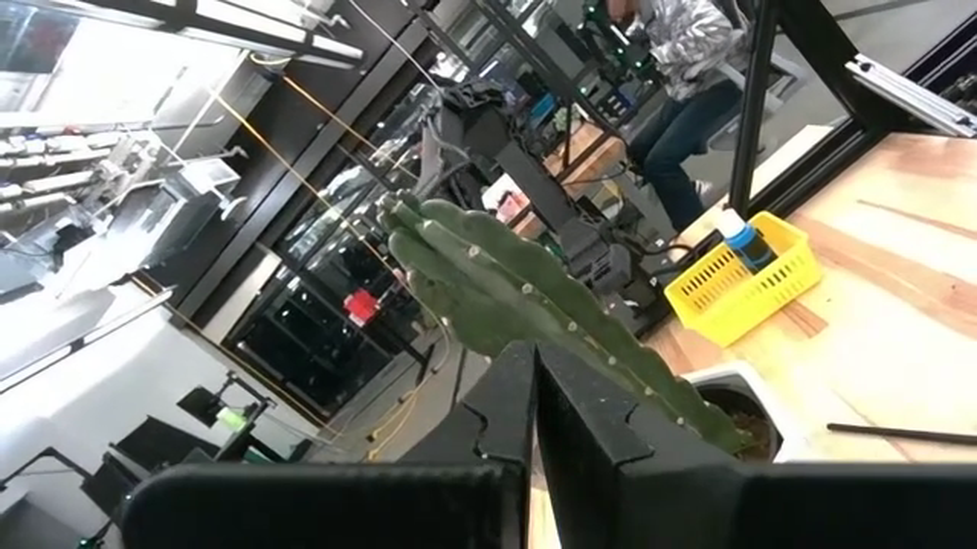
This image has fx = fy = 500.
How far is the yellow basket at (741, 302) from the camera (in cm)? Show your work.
Real size ≈ 15.7 cm
Edges: (682, 323), (805, 235)
Size in pixels = √((805 − 682)² + (323 − 235)²) = 151 px
Depth = focal length × real size ÷ size in pixels = 500 × 15.7 ÷ 151 = 52.0 cm
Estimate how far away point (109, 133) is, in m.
3.42
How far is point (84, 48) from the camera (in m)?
2.77
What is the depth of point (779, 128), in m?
2.62
